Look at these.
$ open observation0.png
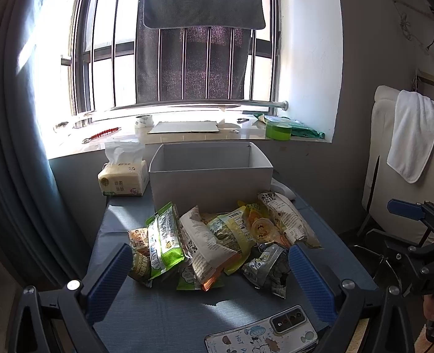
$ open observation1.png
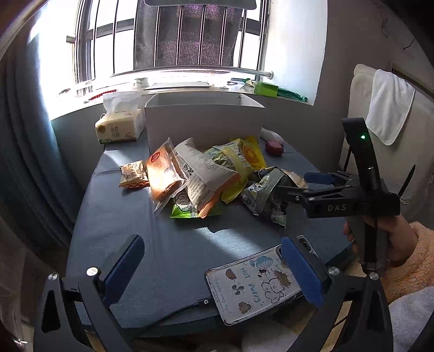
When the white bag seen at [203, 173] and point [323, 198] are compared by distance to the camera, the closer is point [323, 198].
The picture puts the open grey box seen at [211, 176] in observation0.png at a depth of 41.9 cm.
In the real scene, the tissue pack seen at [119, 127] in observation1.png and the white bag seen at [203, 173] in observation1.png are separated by 34.0 cm, point to point.
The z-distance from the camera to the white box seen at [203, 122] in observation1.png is 36.1 cm.
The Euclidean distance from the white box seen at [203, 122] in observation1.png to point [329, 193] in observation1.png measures 30.0 cm.
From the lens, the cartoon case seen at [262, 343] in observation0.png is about 18.2 cm away.
